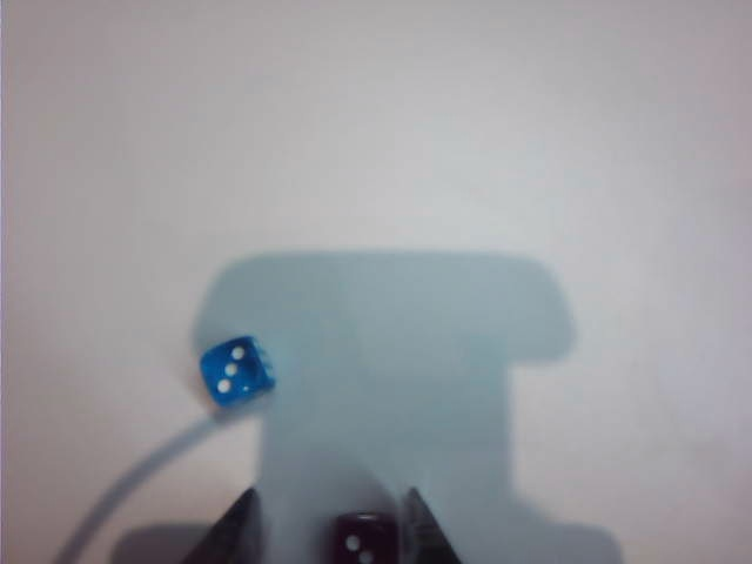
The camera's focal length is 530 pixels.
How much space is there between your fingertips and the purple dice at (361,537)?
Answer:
0.015 metres
